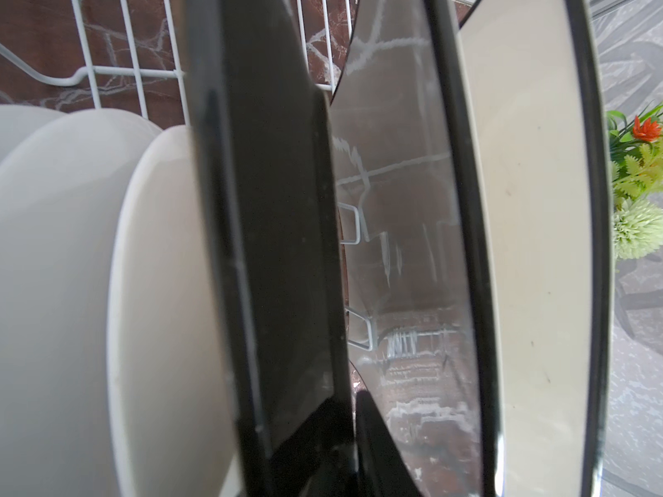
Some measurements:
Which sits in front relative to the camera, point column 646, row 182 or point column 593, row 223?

Between point column 646, row 182 and point column 593, row 223, the one closer to the camera is point column 593, row 223.

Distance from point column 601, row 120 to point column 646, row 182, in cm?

The direct distance between point column 646, row 182 and point column 601, row 120 works out to 32.0 centimetres.

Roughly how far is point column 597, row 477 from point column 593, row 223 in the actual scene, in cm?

Going straight from point column 597, row 477 to point column 593, row 223 covers 7.7 centimetres.

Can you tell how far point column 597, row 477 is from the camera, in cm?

The distance between the lens and point column 597, row 477 is 9.1 centimetres.

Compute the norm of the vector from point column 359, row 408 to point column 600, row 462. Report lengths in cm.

Point column 600, row 462 lies at a distance from point column 359, row 408 of about 8.0 centimetres.

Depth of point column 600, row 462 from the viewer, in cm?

From the viewpoint of this photo, point column 600, row 462 is 8.9 centimetres away.

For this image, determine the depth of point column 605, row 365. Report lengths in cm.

Measured from the camera, point column 605, row 365 is 8.5 centimetres away.

